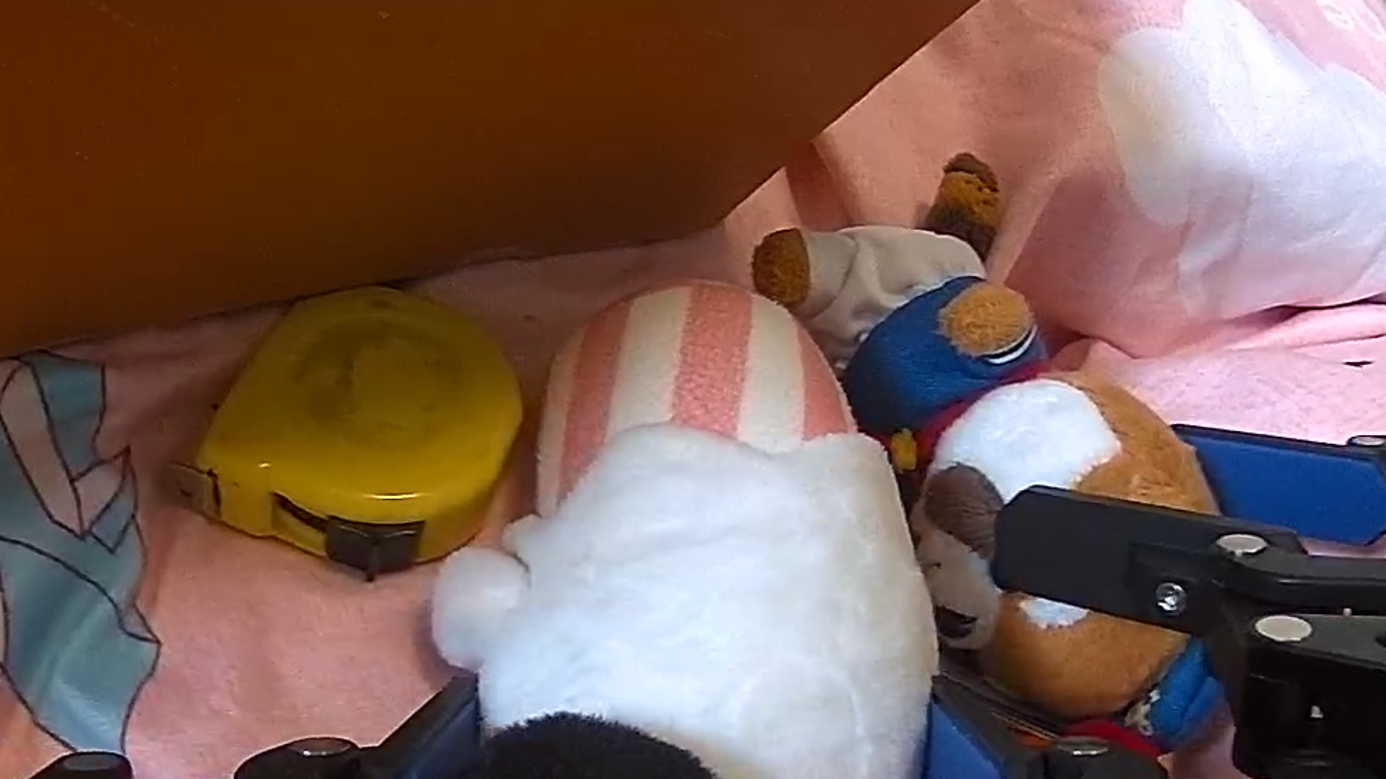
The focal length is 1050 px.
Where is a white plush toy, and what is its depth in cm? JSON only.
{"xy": [716, 638], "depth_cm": 12.4}
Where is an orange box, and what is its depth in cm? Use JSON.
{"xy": [209, 61], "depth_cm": 11.0}
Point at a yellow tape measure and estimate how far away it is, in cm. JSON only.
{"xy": [364, 427], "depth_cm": 17.2}
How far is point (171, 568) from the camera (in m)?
0.158
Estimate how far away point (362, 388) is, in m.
0.176
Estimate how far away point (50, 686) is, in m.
0.138
